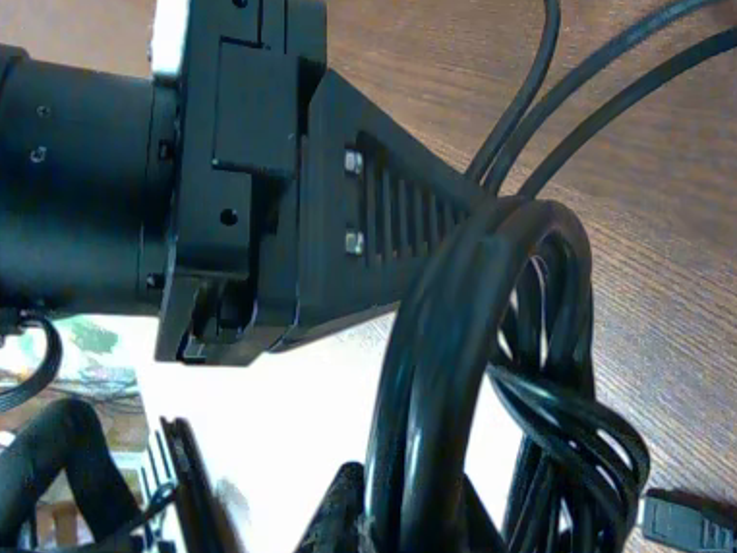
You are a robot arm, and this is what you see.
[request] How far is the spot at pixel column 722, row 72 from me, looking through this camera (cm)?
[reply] 20.3
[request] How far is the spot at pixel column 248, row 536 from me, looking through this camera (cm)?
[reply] 41.9
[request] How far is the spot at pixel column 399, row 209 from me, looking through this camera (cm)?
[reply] 16.0
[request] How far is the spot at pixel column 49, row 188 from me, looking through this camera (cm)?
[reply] 12.7
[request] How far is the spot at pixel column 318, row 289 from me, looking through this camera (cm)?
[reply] 13.9
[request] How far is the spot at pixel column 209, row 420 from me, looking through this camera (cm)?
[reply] 51.8
